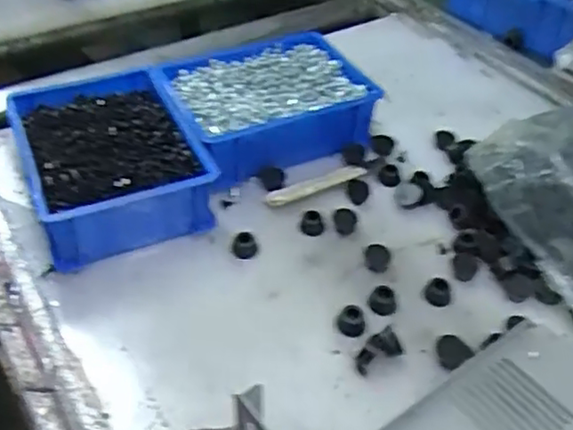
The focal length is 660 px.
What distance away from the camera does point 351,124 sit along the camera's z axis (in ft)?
2.13

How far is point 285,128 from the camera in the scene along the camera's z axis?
1.996 feet

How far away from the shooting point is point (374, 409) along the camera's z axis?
464 millimetres

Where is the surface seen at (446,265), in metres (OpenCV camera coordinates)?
(0.137, 0.043, 0.563)

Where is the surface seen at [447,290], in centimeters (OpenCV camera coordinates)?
(13.0, 6.1, 53.5)

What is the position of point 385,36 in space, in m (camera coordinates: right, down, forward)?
(0.132, -0.239, 0.868)

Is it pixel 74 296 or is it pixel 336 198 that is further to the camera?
pixel 336 198

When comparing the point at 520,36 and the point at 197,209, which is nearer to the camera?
the point at 197,209

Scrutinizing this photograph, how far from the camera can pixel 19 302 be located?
517 mm

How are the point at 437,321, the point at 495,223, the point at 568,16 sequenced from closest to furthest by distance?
1. the point at 437,321
2. the point at 495,223
3. the point at 568,16

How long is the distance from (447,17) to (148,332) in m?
0.65

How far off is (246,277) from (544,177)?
26.1 centimetres

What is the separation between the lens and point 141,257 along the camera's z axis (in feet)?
1.87

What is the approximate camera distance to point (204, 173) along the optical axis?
546 mm

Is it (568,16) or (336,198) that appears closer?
(336,198)

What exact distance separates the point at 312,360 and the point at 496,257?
18.4cm

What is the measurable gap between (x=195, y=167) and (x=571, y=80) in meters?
0.51

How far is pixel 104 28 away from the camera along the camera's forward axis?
0.91 metres

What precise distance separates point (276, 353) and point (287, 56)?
1.145 feet

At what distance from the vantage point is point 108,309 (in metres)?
0.53

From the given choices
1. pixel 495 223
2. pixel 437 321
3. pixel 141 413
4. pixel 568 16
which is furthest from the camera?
pixel 568 16

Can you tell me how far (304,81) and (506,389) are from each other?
0.37 metres

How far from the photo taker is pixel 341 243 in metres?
0.59
